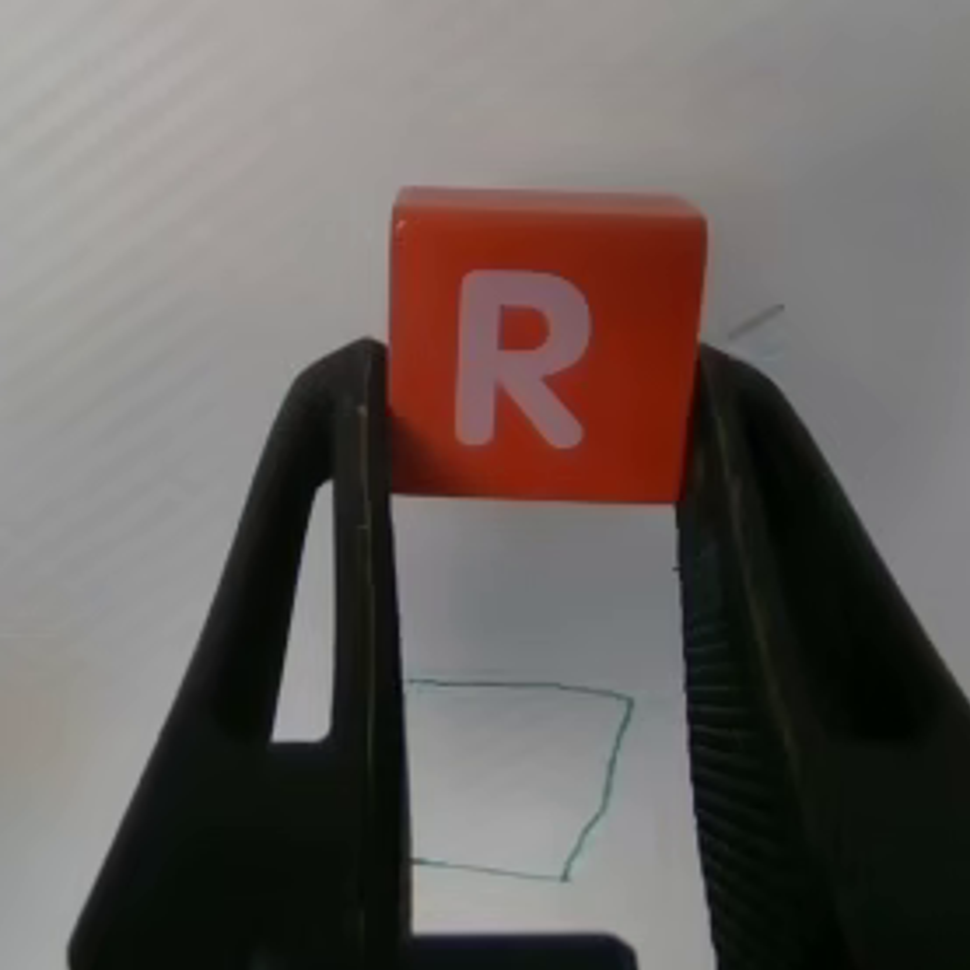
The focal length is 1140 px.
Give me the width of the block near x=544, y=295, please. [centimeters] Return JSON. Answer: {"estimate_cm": 2.9}
